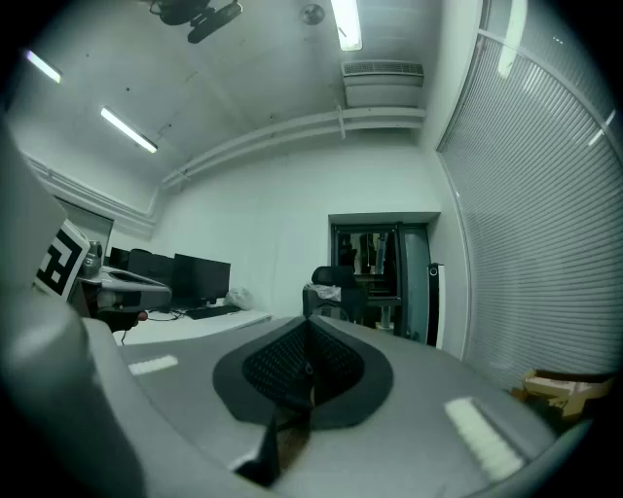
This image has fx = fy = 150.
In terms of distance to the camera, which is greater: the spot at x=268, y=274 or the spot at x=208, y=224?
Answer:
the spot at x=208, y=224
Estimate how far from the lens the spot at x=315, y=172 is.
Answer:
5 feet
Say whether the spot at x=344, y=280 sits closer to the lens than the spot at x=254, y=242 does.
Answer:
yes
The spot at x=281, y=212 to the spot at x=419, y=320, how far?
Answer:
6 feet
